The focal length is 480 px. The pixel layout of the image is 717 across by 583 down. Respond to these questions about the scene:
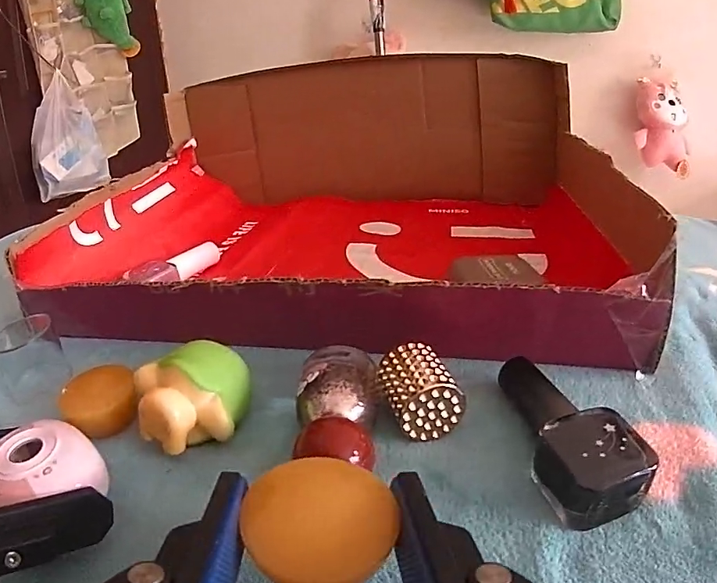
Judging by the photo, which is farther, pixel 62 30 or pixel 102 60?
pixel 102 60

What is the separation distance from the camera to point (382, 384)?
0.177 m

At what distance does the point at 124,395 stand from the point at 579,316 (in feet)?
0.622

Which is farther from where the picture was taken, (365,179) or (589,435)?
(365,179)

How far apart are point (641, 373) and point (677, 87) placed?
118.5 centimetres

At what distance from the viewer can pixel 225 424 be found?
0.530ft

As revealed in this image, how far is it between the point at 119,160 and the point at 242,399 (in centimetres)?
126.8

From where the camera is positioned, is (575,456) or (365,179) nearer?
(575,456)

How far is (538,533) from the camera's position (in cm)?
12.4

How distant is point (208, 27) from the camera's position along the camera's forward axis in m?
1.254

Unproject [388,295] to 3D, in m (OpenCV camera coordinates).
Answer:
(0.012, 0.002, 0.193)

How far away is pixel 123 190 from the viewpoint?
0.354 meters

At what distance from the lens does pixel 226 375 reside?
171 mm

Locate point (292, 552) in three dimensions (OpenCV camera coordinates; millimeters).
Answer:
(-14, 57, 94)

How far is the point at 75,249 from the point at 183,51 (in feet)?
4.234

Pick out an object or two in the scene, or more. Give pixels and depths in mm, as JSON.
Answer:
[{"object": "dark red ball", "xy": [332, 441], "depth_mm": 141}, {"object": "black bottle", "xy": [582, 447], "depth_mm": 132}, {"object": "glitter jar", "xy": [338, 379], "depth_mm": 163}, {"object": "amber disc", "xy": [319, 525], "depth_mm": 98}, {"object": "gold studded cylinder", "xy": [421, 391], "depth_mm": 159}, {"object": "cardboard box", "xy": [315, 322], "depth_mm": 212}]

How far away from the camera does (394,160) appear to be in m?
0.431

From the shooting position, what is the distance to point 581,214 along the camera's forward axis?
1.032ft
